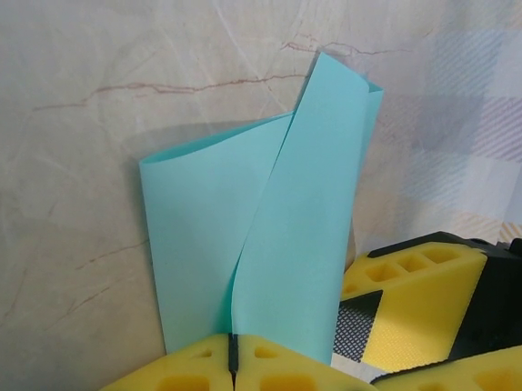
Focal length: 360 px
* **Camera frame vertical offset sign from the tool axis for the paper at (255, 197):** Up
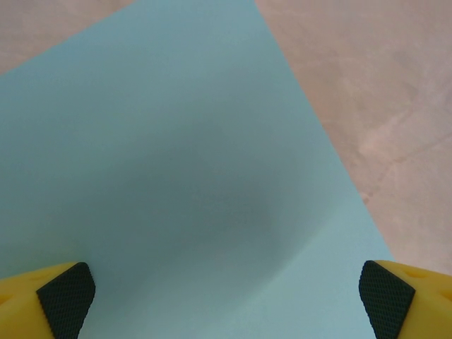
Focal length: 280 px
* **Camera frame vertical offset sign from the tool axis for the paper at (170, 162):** Up
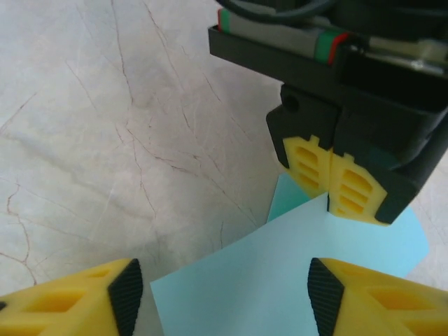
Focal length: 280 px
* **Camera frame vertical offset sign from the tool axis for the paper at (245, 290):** Down
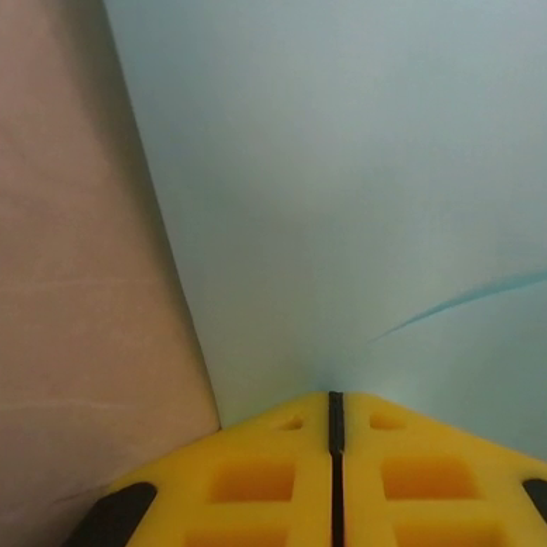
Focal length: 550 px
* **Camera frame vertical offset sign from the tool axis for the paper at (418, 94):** Up
